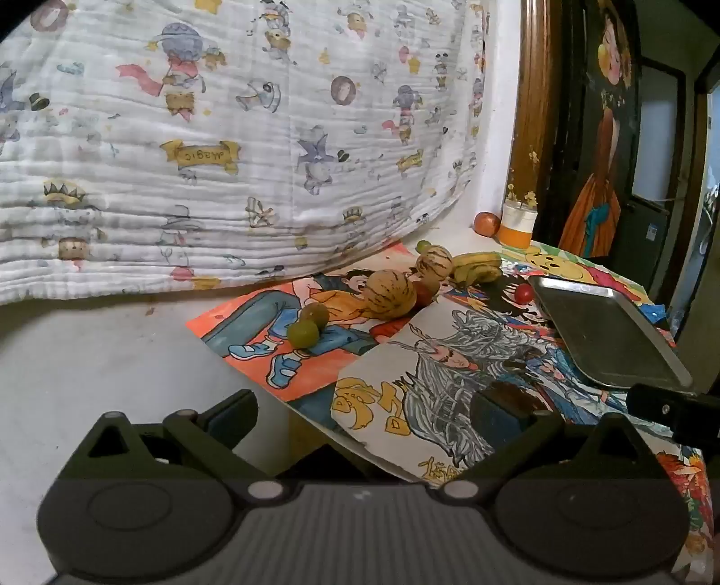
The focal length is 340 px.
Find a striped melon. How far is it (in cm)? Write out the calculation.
Pixel: (388, 293)
Edge pixels: (381, 270), (397, 317)
Apparent span = sqrt((397 - 381)^2 + (317 - 270)^2) = 50 px
Actual span ≈ 5.1 cm
Depth = focal length * actual span / apparent span = 340 * 5.1 / 50 = 34.7 cm
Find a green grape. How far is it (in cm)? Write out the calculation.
Pixel: (303, 334)
Edge pixels: (287, 335), (319, 333)
Apparent span = sqrt((319 - 287)^2 + (335 - 333)^2) = 32 px
Actual span ≈ 2.7 cm
Depth = focal length * actual span / apparent span = 340 * 2.7 / 32 = 28.7 cm
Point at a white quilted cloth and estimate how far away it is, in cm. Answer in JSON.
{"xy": [178, 145], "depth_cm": 21.2}
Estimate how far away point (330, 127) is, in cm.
31.7
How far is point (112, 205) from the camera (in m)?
0.194
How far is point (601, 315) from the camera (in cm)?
42.4
